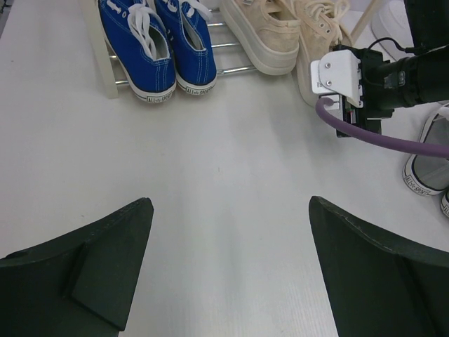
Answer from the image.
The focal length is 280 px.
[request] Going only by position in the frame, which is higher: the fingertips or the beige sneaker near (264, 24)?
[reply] The beige sneaker near (264, 24)
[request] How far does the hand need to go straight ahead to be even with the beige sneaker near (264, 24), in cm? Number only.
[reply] 37.3
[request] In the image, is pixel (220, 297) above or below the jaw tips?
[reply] Below
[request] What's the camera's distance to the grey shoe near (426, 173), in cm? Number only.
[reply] 43.3
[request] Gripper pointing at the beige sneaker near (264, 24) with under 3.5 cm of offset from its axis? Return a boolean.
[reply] False
